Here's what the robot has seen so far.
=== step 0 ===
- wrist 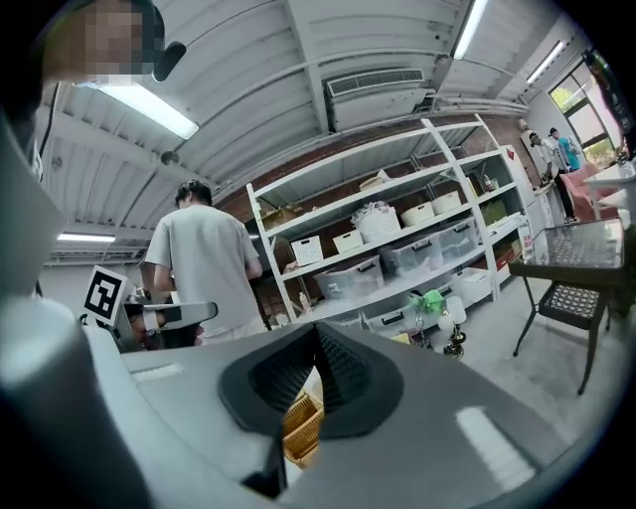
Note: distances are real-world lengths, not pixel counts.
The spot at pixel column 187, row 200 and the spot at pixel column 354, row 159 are 1.4 metres apart.
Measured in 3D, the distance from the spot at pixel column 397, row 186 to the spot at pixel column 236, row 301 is 1.4 metres.
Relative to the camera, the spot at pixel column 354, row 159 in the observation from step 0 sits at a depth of 1.3 metres.
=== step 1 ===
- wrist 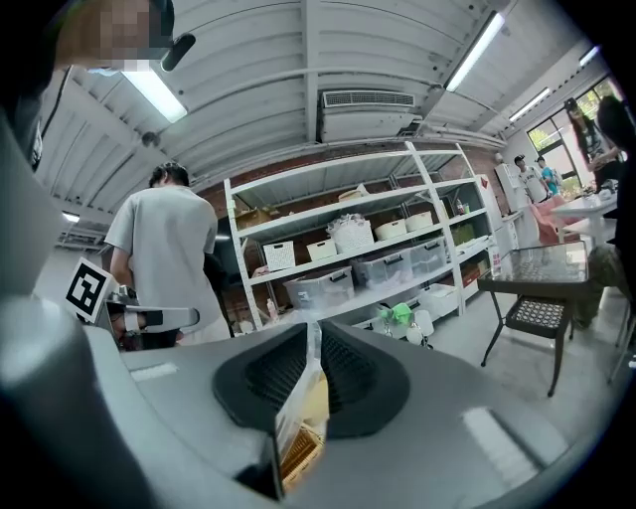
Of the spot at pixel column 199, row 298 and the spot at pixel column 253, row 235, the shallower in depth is the spot at pixel column 199, row 298.
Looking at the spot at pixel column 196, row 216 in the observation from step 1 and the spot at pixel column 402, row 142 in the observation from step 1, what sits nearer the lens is the spot at pixel column 196, row 216 in the observation from step 1.
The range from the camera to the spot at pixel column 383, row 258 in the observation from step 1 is 1.1 metres.
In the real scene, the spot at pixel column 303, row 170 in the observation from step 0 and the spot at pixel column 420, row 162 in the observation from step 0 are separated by 1.6 metres, point to point.
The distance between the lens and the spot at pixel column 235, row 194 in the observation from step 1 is 1.3 metres.
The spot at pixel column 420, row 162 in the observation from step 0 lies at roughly 1.6 metres from the camera.
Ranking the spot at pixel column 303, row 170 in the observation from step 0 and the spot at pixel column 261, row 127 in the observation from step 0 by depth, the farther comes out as the spot at pixel column 261, row 127 in the observation from step 0.
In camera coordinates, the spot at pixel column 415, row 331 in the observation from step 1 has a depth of 0.9 metres.
